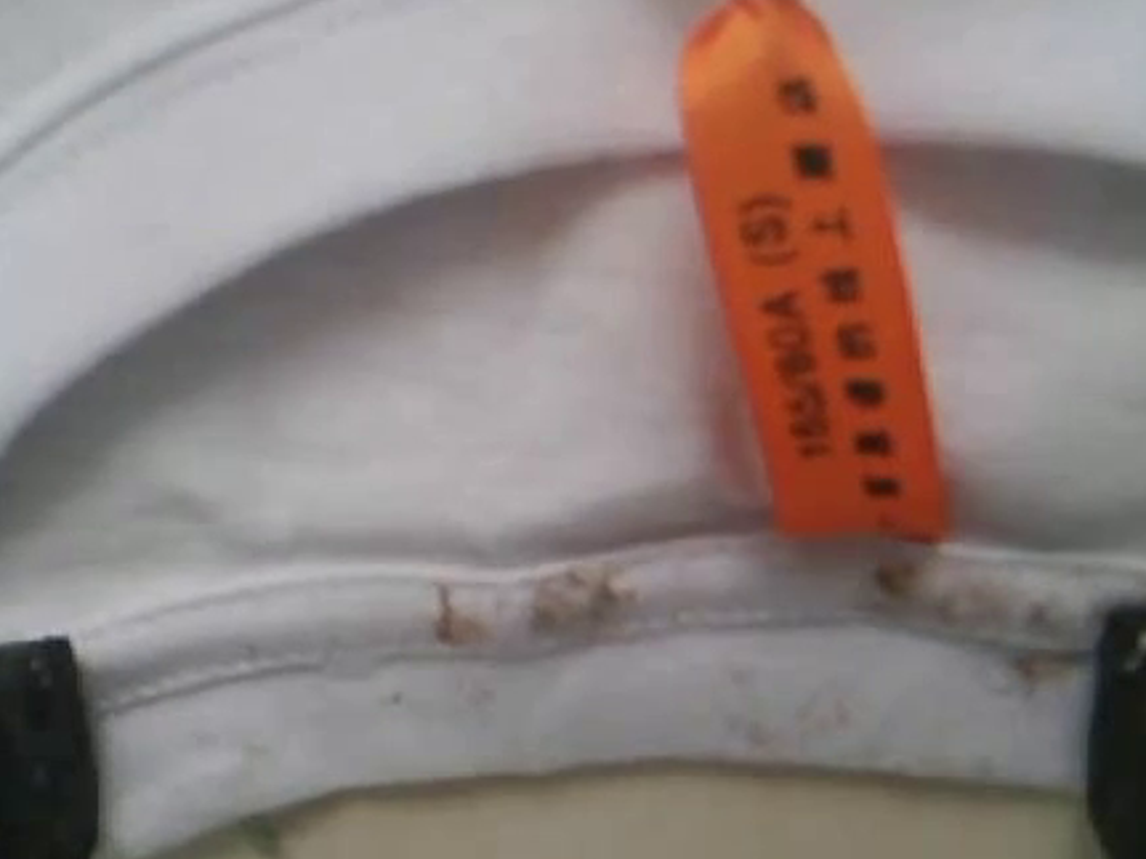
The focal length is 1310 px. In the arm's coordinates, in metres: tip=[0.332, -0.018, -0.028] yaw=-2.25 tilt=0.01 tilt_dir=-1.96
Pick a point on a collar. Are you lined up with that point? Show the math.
Collar: pixel (533, 650)
Spot straight below the gripper: (595, 728)
Error right in the picture ≈ -0.005 m
Error up in the picture ≈ 0.010 m
Picture right, in the arm's axes = (cos(yaw), sin(yaw)) = (cos(-2.25), sin(-2.25)) = (-0.628, -0.778)
Picture up, in the arm's axes = (-sin(yaw), cos(yaw)) = (0.778, -0.628)
Move = error right · picture right + error up · picture up = -0.005 · (-0.628, -0.778) + 0.010 · (0.778, -0.628) = (0.011, -0.002) m
New position = tip + move = (0.332, -0.018) + (0.011, -0.002) = (0.343, -0.020) m
Length of the move = √(0.011² + (-0.002)²) = 0.011 m
Lined up (within 0.02 m)? 0.011 < 0.02, so yes
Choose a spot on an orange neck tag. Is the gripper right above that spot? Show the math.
Orange neck tag: pixel (809, 277)
Spot straight below the gripper: (595, 728)
Error right in the picture ≈ 0.015 m
Error up in the picture ≈ 0.045 m
Picture right, in the arm's axes = (cos(yaw), sin(yaw)) = (cos(-2.25), sin(-2.25)) = (-0.628, -0.778)
Picture up, in the arm's axes = (-sin(yaw), cos(yaw)) = (0.778, -0.628)
Move = error right · picture right + error up · picture up = 0.015 · (-0.628, -0.778) + 0.045 · (0.778, -0.628) = (0.026, -0.040) m
New position = tip + move = (0.332, -0.018) + (0.026, -0.040) = (0.358, -0.058) m
Length of the move = √(0.026² + (-0.040)²) = 0.048 m
Lined up (within 0.02 m)? 0.048 ≥ 0.02, so no
